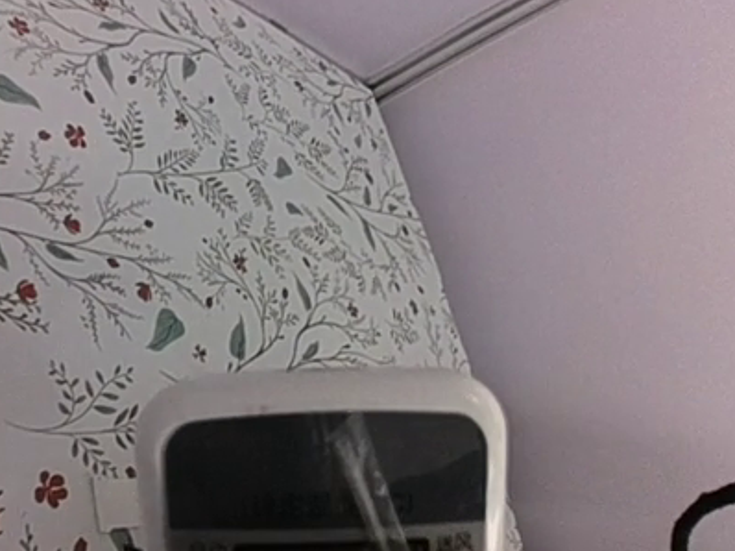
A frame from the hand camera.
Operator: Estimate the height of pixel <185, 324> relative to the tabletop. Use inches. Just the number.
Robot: 0.0
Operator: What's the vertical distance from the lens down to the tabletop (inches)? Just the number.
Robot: 9.8
